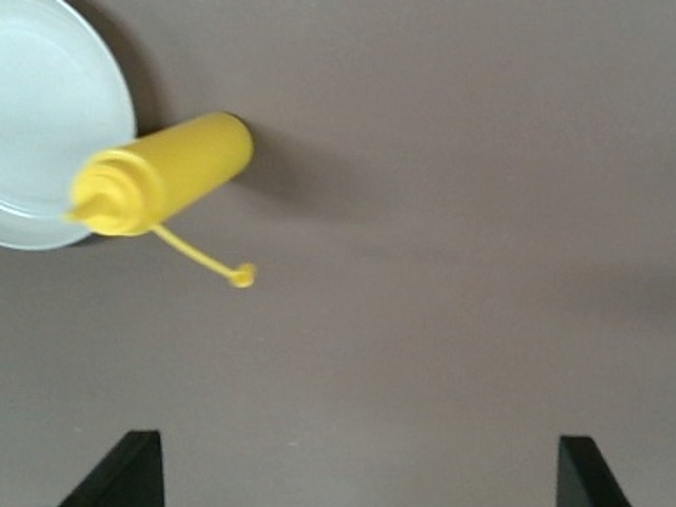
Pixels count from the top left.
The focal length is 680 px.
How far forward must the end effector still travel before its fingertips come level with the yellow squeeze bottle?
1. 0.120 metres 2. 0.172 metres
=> 2.
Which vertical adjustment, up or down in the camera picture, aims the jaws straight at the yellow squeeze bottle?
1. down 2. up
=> 2.
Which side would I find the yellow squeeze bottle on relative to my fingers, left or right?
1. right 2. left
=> 2.
